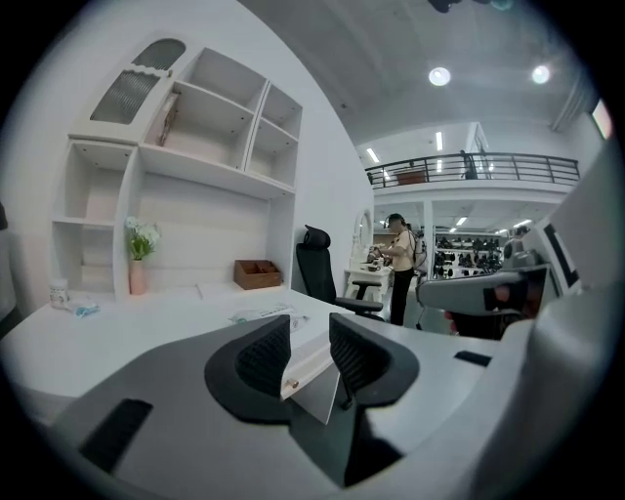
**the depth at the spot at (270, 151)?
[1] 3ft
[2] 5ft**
[1] 3ft

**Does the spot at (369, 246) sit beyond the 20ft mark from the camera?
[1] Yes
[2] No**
[2] No

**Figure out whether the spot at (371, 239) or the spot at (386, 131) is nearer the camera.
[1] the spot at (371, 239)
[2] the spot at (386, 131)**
[1] the spot at (371, 239)

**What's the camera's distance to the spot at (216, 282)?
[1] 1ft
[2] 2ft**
[2] 2ft

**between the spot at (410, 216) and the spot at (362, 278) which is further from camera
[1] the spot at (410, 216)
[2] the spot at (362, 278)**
[1] the spot at (410, 216)

